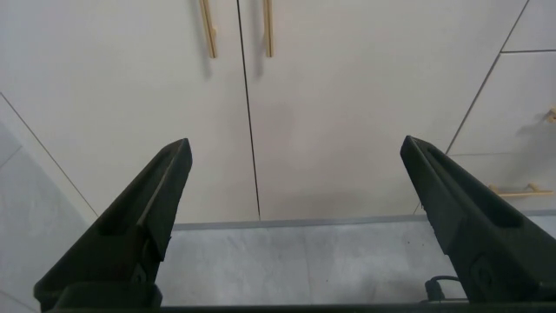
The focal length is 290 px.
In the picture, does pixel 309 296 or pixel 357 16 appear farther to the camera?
pixel 309 296

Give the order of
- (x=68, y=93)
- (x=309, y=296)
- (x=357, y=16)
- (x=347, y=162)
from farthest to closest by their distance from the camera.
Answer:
(x=309, y=296), (x=347, y=162), (x=68, y=93), (x=357, y=16)

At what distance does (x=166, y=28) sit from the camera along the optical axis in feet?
1.230

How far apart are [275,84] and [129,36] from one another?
21.2cm

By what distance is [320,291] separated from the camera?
67.8 cm

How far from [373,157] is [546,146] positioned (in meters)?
0.339

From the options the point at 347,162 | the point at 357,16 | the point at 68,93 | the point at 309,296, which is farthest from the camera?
the point at 309,296

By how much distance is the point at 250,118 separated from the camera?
47.8 cm

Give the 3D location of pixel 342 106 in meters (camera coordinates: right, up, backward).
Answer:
(0.108, 0.087, -0.468)

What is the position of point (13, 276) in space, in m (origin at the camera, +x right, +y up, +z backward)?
(-0.462, -0.204, -0.493)

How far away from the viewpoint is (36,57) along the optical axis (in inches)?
15.83

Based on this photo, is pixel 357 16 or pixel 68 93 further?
pixel 68 93

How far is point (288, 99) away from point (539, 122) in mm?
461

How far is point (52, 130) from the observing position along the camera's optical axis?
0.488 meters

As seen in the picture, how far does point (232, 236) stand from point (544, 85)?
712mm

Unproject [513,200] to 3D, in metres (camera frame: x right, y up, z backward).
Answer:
(0.569, -0.098, -0.674)

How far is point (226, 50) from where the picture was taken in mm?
397

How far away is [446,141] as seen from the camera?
530mm

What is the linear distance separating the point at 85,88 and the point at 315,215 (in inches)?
20.32

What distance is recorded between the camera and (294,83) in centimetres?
43.4

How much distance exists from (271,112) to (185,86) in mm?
140

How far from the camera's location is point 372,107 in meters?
0.470
